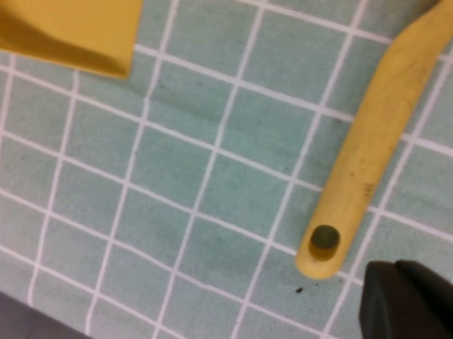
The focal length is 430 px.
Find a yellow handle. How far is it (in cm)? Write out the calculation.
Location: (408, 63)
Edge pixels: (352, 125), (396, 145)
Apparent span = √((396 − 352)² + (145 − 125)²) = 48 px
Physical span ≈ 2.2 cm
Depth = focal length × physical span ÷ apparent span = 430 × 2.2 ÷ 48 = 19.7 cm
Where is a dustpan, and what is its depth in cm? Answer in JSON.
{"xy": [85, 34], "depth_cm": 25.9}
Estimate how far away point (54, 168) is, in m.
0.28
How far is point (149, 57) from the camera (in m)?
0.25
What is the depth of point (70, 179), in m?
0.28
